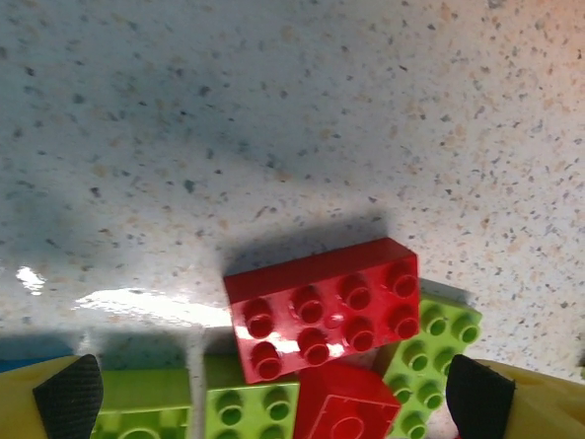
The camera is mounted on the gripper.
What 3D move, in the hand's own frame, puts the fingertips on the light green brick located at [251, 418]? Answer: 0.3 in left, 1.7 in down, 0.8 in forward
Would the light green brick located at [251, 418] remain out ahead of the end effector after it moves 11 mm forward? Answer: yes
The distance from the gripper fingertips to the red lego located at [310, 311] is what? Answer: 1.3 in
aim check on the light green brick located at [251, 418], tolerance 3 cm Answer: no
